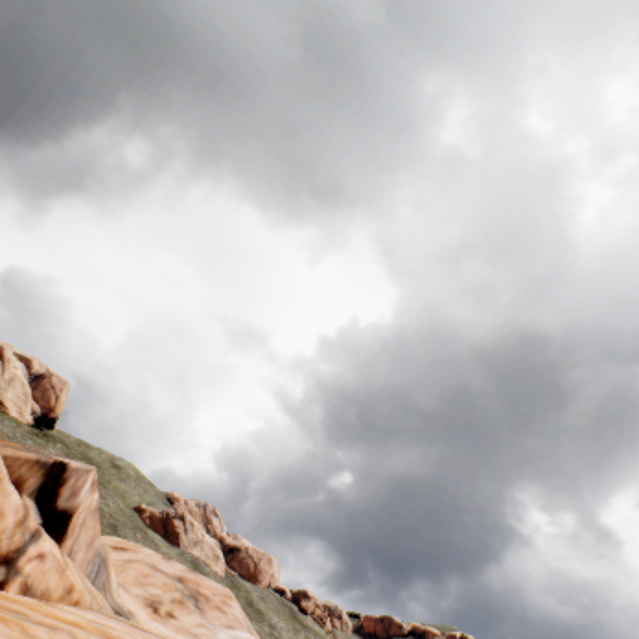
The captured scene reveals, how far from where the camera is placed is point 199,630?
20675 millimetres

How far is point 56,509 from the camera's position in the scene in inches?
458

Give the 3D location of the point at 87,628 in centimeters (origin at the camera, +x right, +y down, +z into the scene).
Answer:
(-289, 387, 669)

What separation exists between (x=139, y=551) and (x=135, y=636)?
21234 millimetres

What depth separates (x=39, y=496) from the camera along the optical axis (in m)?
11.4

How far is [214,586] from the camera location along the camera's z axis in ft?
83.5

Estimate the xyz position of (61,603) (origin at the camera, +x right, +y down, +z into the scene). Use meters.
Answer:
(-3.94, 4.36, 8.24)

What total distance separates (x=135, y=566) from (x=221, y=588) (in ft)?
13.7

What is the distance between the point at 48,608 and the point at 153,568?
19438mm

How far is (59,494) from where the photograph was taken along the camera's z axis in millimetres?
11738

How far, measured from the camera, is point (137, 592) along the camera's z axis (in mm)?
21807

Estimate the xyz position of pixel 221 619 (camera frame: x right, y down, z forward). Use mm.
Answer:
(-4074, 12573, 22711)

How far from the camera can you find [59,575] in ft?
27.2

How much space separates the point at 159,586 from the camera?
23110 mm

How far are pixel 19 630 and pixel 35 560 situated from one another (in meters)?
3.12

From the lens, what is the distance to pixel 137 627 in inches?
369
